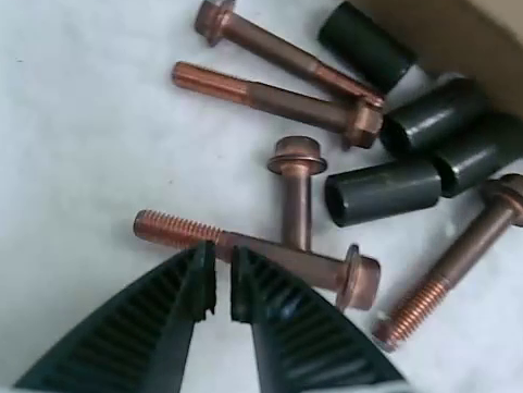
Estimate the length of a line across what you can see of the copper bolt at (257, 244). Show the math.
Real size: about 6.8 cm
Opposite edges: (184, 219), (377, 287)
Size in the image = sqrt((377 - 184)^2 + (287 - 219)^2) = 205 px
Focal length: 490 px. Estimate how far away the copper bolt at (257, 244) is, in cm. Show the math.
Distance = focal length * real size / size in the image = 490 * 6.8 / 205 = 16.3 cm
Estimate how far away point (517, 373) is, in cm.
17.2
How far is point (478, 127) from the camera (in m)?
0.181
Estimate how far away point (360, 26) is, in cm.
19.0
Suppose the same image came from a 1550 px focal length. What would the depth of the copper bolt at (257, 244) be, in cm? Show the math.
Distance = focal length * real size / size in the image = 1550 * 6.8 / 205 = 51.4 cm
